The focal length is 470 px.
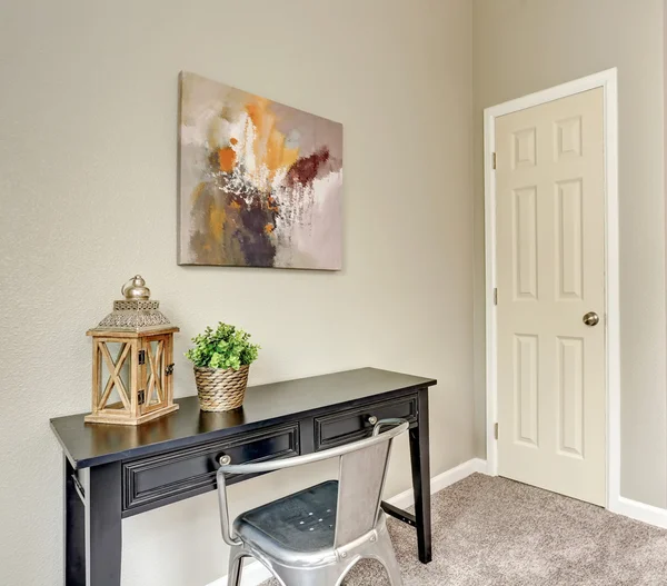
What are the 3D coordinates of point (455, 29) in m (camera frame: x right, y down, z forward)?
(0.71, -1.54, 2.74)

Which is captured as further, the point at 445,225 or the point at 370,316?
the point at 445,225

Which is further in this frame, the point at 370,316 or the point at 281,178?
the point at 370,316

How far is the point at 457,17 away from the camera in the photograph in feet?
9.07

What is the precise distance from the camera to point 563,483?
247cm

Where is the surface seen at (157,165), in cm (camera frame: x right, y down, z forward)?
(-59, -42, 156)

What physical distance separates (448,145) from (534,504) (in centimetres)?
198

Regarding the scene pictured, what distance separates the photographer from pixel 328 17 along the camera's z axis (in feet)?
6.77

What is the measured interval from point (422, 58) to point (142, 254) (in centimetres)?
187

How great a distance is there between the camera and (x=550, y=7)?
2.52 meters

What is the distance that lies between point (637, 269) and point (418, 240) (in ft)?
3.41

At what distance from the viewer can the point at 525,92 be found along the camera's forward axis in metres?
2.62

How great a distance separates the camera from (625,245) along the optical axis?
2.26 metres

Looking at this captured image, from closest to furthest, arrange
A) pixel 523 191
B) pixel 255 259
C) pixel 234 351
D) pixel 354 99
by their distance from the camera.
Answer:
pixel 234 351 < pixel 255 259 < pixel 354 99 < pixel 523 191

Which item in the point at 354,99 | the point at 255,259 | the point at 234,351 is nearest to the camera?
the point at 234,351

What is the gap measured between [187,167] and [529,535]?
2.09m

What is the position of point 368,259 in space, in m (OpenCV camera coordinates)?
(0.17, -0.16, 2.24)

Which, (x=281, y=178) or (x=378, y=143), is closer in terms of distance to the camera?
(x=281, y=178)

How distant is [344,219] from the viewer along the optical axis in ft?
6.99

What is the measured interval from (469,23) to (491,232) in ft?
4.22

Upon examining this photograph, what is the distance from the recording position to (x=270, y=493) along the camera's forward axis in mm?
1837

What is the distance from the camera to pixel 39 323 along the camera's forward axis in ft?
4.34

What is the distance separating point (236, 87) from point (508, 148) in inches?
65.6
